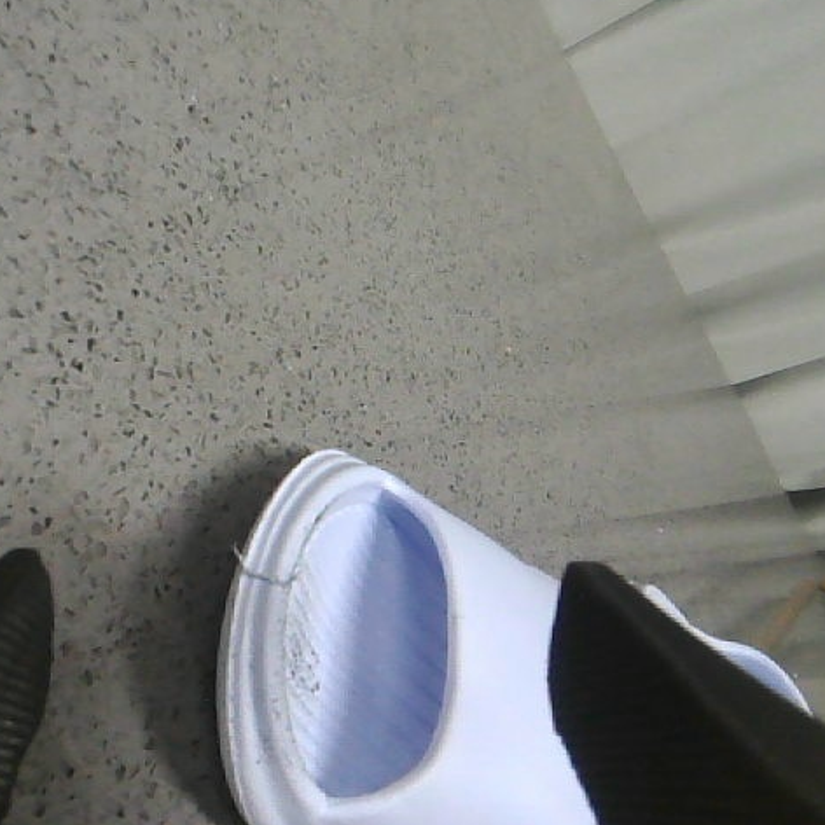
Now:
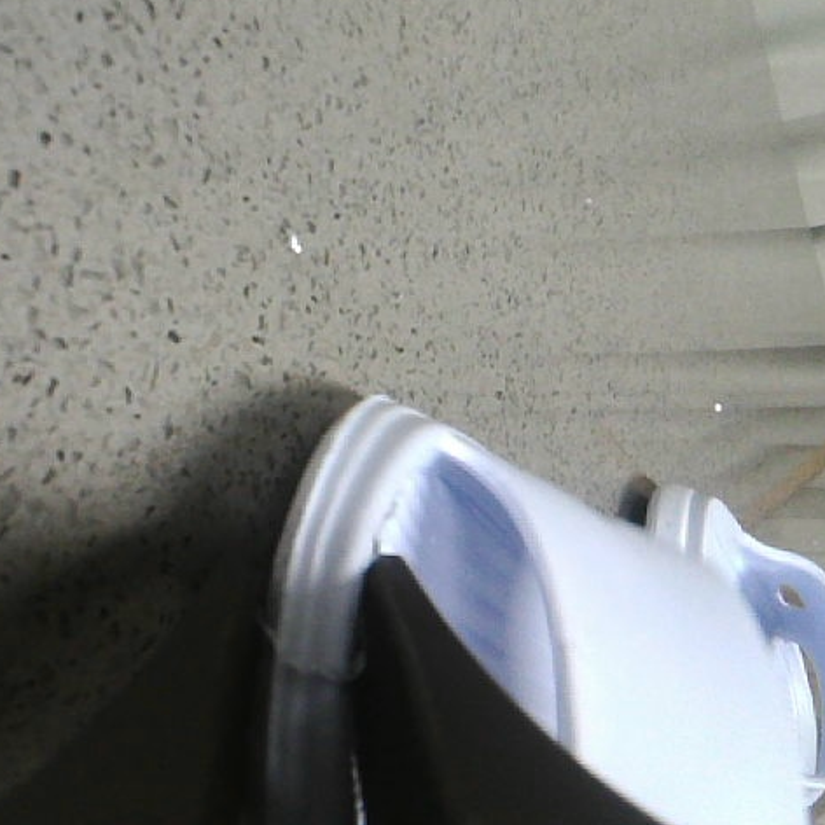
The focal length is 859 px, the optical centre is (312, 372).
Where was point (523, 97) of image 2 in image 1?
[444, 273]
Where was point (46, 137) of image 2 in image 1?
[134, 293]
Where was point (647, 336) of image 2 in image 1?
[579, 458]
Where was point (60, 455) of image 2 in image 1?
[149, 483]
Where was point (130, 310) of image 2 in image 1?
[186, 397]
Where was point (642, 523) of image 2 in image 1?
hidden
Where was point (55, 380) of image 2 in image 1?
[144, 436]
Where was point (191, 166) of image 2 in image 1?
[218, 312]
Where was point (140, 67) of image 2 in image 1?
[185, 253]
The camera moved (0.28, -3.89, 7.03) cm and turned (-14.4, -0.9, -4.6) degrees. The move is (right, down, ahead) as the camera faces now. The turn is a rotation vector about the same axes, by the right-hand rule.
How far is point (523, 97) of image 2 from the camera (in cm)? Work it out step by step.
Match in image 1: (444, 273)
Lens distortion: small
With the camera's turn undone = (444, 273) rotated by (14.4, 0.9, 4.6) degrees = (484, 55)
Disparity in y = 55 - 97 = -42 px
Pixels from centre = 55 - 372 = -317 px
Depth = (focal length × move down - pixels from centre × move ahead) / disparity = (859 × (-3.89) - (-317) × 7.03) / (-42) = (-3341.51 - (-2228.51)) / (-42) = -1113 / (-42) = 26.5 cm
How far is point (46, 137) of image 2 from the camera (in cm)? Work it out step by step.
Match in image 1: (134, 293)
Lens distortion: small
With the camera's turn undone = (134, 293) rotated by (14.4, 0.9, 4.6) degrees = (154, 51)
Disparity in x = 154 - 46 = 108 px
Pixels from centre = 154 - 312 = -158 px
Depth = (focal length × move right - pixels from centre × move ahead) / disparity = (859 × 0.28 - (-158) × 7.03) / 108 = (240.52 - (-1110.74)) / 108 = 1351.26 / 108 = 12.5 cm
